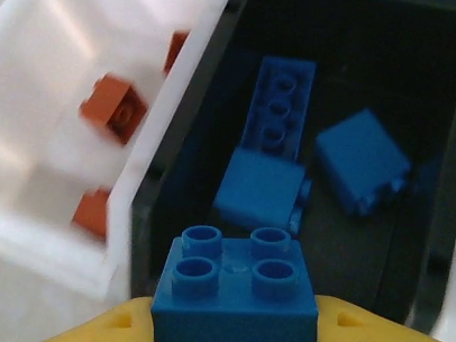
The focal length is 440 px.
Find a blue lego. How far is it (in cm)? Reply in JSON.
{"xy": [280, 102], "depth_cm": 25.0}
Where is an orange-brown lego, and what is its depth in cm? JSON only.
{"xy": [90, 216], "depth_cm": 23.1}
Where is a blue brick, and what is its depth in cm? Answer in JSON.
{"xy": [364, 164], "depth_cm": 21.8}
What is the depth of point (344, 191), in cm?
22.6
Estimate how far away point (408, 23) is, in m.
0.21
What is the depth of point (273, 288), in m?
0.08
